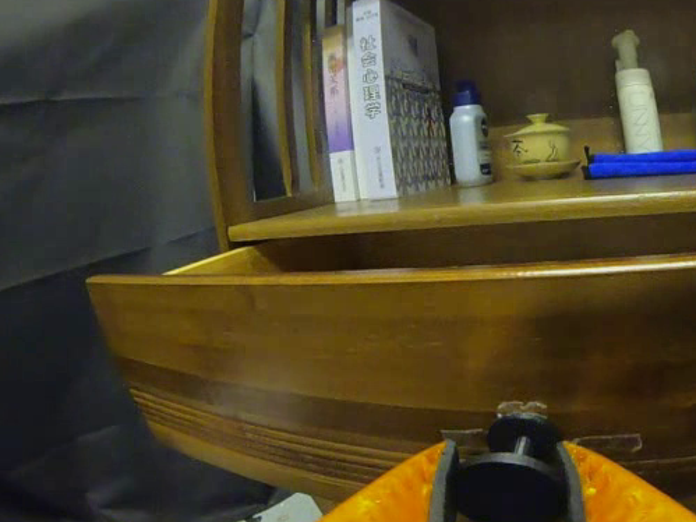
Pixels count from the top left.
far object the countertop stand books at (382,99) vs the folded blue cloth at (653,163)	The countertop stand books.
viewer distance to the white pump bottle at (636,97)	41 centimeters.
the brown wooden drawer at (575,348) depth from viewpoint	13 centimeters.
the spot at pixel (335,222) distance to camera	34 centimeters.
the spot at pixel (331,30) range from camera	49 centimeters.
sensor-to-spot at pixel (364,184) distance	52 centimeters.
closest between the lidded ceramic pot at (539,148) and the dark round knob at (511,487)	The dark round knob.
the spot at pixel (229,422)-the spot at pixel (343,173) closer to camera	The spot at pixel (229,422).
